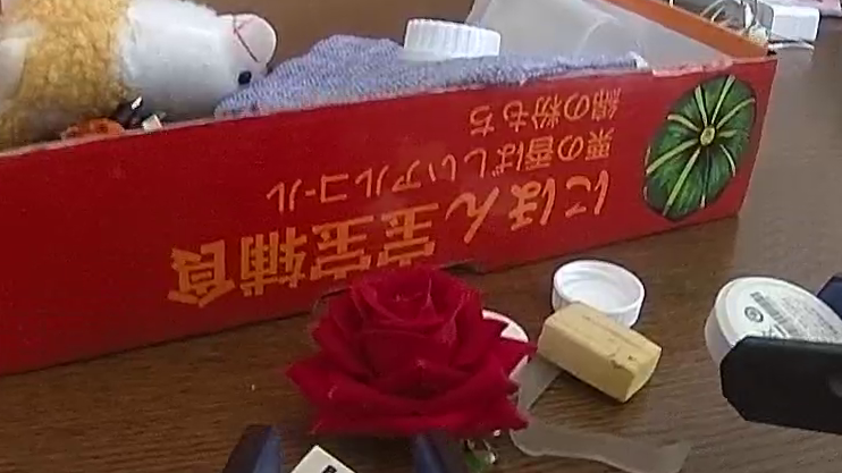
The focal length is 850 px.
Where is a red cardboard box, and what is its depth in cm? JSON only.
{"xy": [309, 231], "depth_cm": 24.7}
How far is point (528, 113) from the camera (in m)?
0.257
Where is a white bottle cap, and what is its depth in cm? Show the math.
Position in the image: (600, 290)
Edges: (553, 278), (644, 302)
Size in pixels = √((644 - 553)² + (302 - 278)²) = 94 px
True size ≈ 3.1 cm
Depth = focal length × true size / size in pixels = 850 × 3.1 / 94 = 28.0 cm
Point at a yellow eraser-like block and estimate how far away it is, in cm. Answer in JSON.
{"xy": [600, 351], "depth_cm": 22.8}
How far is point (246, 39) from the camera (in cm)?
33.4
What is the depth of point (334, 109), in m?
0.229
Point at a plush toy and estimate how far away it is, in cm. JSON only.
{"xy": [106, 50], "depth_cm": 29.8}
